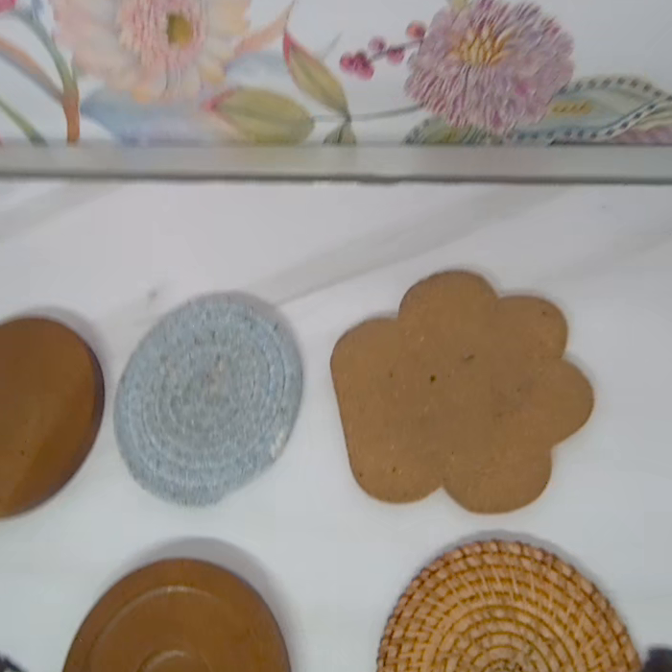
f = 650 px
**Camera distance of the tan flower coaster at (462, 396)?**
31.5 cm.

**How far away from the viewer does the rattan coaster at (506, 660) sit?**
26.9 cm.

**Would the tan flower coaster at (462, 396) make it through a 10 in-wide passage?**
Yes.

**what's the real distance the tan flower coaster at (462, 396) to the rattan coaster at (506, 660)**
10.9 cm.

